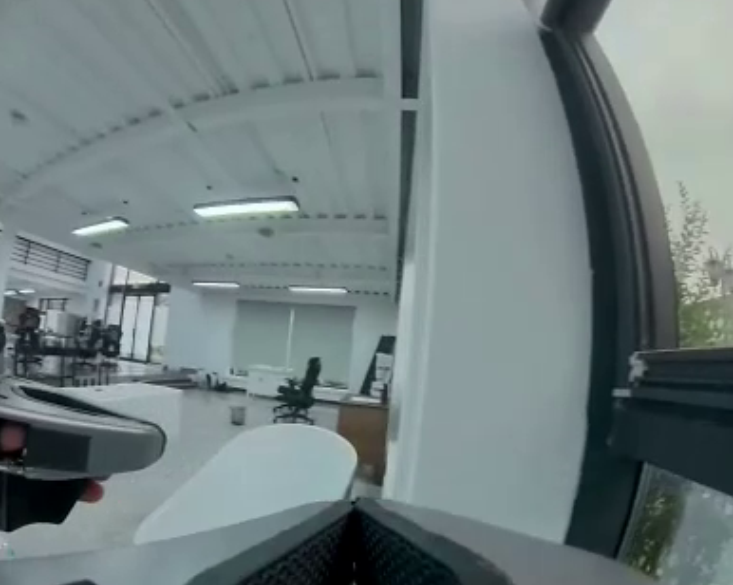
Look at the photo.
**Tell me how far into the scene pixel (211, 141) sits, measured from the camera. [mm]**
Maybe 2436mm.

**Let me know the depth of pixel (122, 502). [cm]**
The camera is 133.2cm from pixel (122, 502).

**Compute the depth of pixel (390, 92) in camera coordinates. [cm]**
Roughly 185.6cm.

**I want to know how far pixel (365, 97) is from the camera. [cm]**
The camera is 194.2cm from pixel (365, 97).

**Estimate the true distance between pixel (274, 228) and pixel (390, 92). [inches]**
Roughly 96.1in.

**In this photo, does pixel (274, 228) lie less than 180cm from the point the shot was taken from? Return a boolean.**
false

